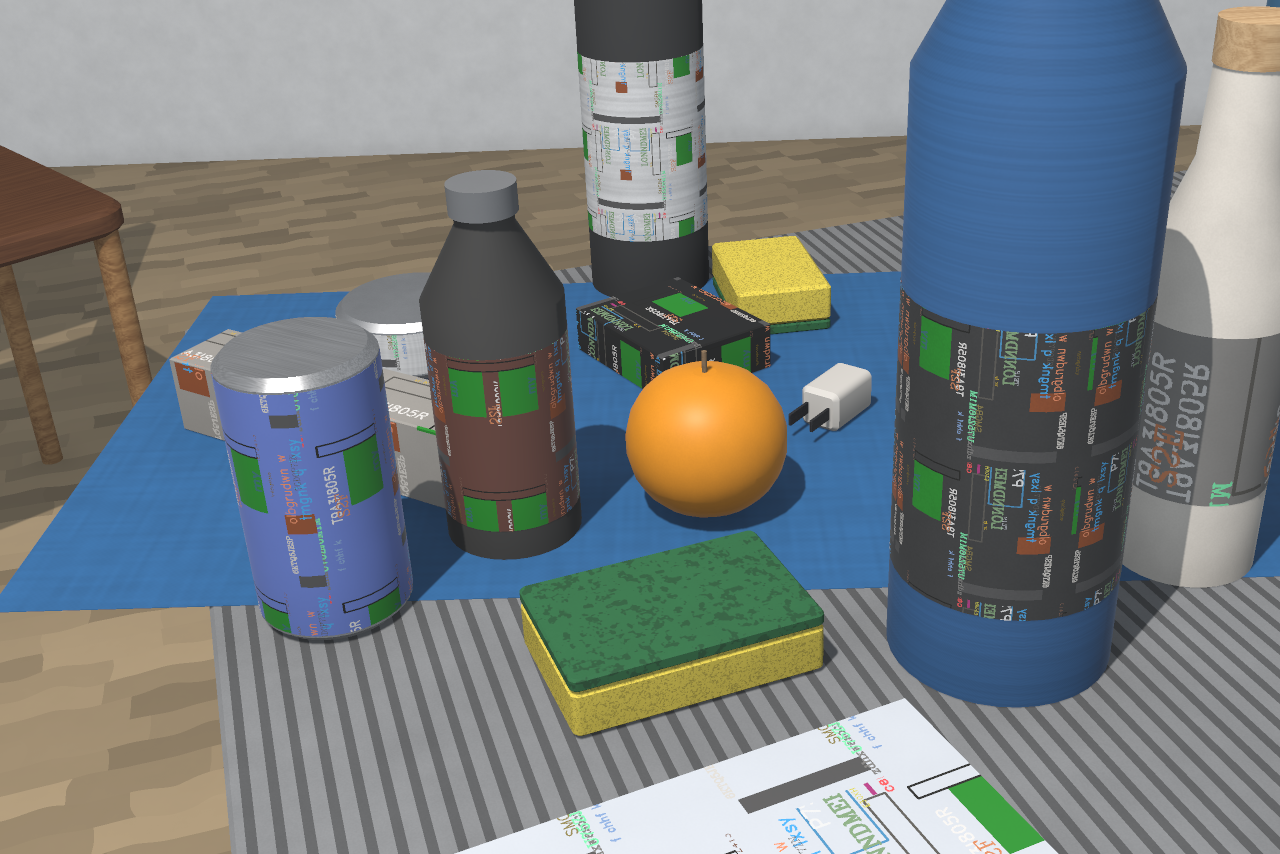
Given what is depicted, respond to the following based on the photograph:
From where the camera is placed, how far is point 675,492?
647 millimetres

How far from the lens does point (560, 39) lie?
312.1cm

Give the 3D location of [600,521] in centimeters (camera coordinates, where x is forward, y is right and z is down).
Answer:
(67.8, -1.9, 4.4)

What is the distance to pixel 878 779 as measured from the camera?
49.9 centimetres

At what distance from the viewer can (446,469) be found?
2.118ft

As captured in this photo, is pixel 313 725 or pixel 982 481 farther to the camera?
pixel 313 725

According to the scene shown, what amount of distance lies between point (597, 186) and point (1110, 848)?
529mm

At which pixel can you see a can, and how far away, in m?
[315, 475], 0.564 m

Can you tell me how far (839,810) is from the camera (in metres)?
0.486

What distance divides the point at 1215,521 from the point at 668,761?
0.818ft

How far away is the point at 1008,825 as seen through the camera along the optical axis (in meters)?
0.476

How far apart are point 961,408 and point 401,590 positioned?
0.831ft

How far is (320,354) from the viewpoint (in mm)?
565

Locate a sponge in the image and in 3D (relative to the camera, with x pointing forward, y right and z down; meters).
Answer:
(669, 630), at (0.553, 0.011, 0.078)

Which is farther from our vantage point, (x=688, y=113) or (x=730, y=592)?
(x=688, y=113)

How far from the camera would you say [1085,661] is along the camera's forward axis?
0.545 meters

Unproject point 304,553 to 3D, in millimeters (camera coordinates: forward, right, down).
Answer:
(579, -135, 51)

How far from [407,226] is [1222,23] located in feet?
7.904
